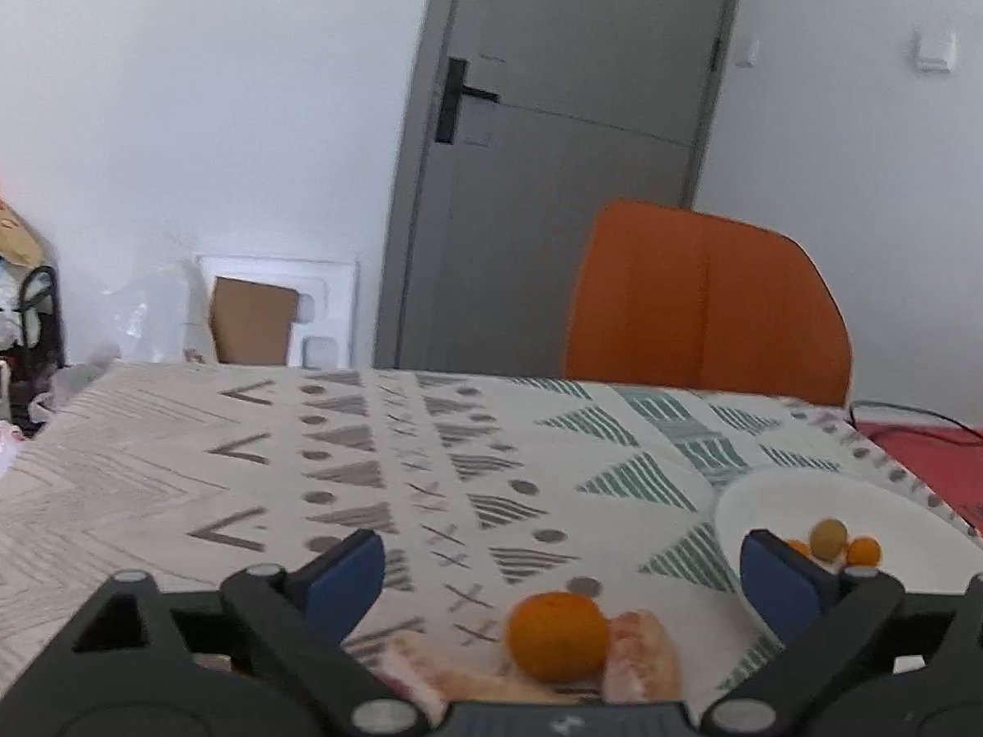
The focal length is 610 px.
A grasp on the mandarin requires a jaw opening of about 1.7 in.
